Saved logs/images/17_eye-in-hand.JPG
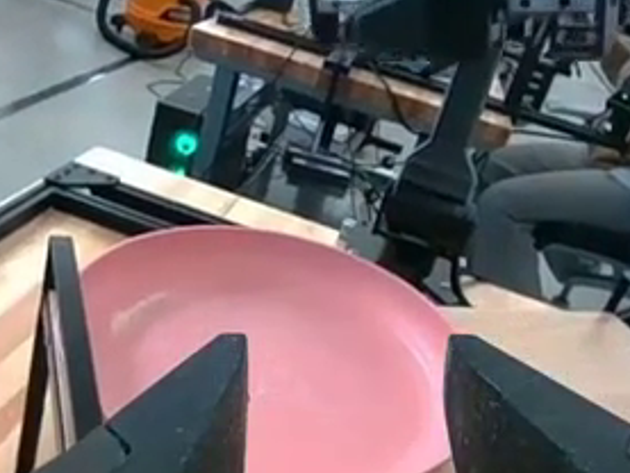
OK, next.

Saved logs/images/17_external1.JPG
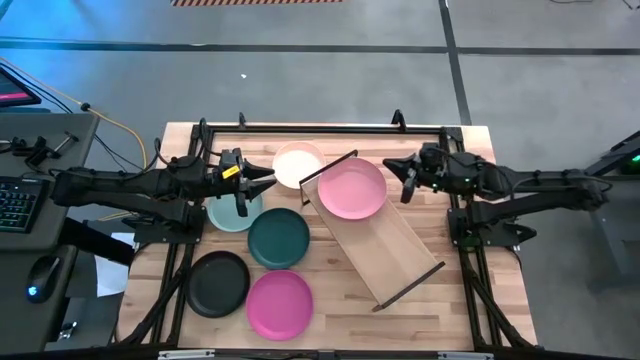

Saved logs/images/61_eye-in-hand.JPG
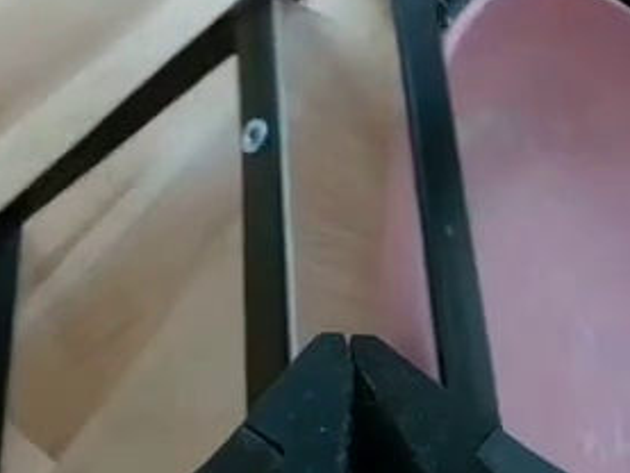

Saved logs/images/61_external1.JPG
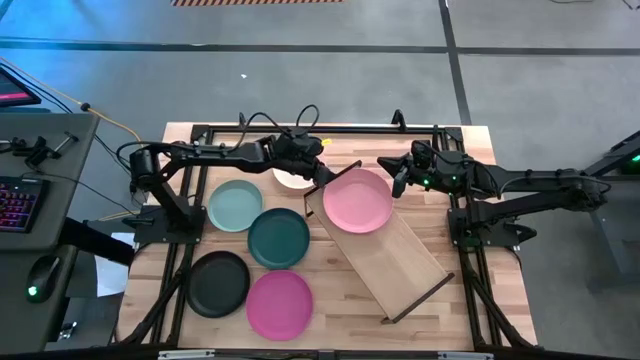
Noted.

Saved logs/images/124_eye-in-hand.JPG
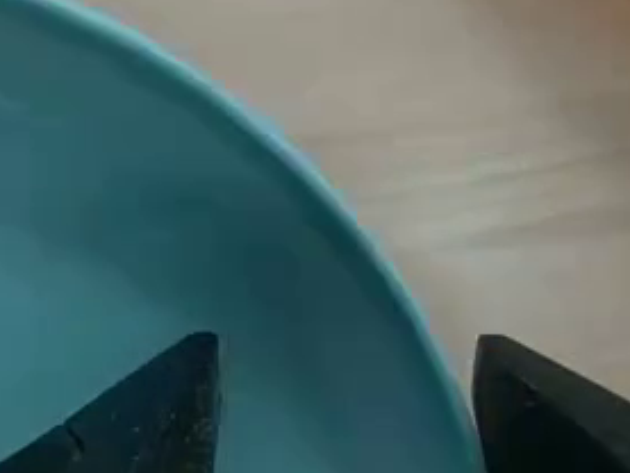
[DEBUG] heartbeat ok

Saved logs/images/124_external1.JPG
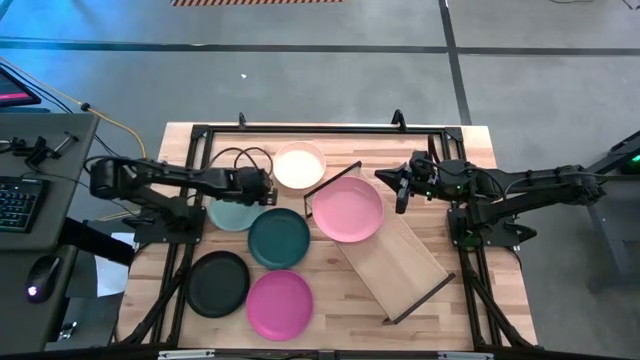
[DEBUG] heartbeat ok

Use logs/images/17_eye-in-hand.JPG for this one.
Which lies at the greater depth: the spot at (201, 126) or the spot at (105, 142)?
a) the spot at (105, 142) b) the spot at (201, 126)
a
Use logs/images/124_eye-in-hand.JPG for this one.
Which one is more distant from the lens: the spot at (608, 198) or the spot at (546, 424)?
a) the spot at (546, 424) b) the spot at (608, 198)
b
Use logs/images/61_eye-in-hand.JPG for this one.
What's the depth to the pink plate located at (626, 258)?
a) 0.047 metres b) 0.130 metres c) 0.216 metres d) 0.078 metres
c
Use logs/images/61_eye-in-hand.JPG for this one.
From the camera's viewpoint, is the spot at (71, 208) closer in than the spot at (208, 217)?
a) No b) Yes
b
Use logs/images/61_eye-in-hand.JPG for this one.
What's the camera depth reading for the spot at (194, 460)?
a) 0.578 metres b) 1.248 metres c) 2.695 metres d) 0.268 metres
d
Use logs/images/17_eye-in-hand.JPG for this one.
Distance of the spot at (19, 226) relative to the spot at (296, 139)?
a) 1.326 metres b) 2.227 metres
b
